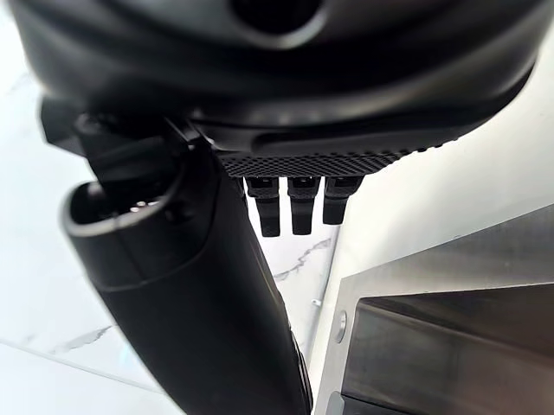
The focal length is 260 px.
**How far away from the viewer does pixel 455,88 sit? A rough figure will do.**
Close to 5 cm.

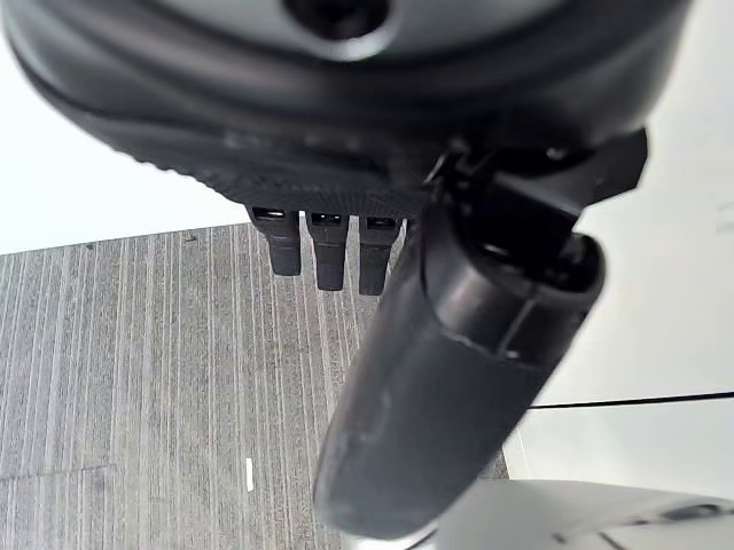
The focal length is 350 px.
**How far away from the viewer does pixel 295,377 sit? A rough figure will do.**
Close to 72 cm.

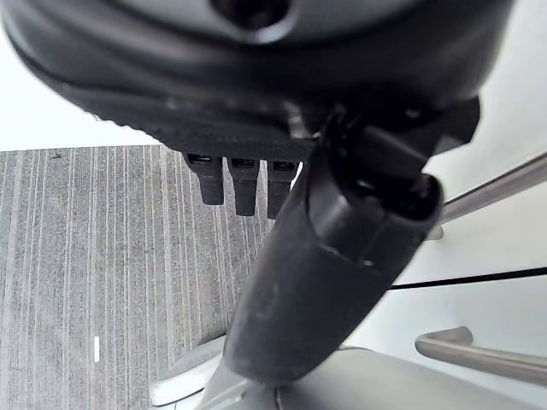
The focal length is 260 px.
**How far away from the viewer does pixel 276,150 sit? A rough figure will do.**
Close to 7 cm.

